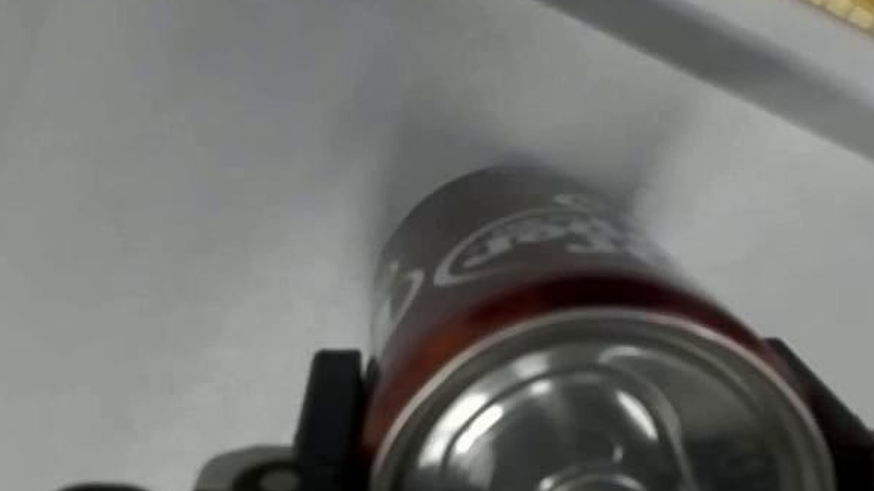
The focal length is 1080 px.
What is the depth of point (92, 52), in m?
0.217
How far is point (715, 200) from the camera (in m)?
0.229
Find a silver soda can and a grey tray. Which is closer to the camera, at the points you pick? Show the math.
Silver soda can: pixel (598, 445), depth ≈ 13.7 cm
Grey tray: pixel (237, 2), depth ≈ 21.5 cm
Compare the depths: 13.7 < 21.5
Answer: silver soda can
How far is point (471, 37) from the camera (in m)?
0.217
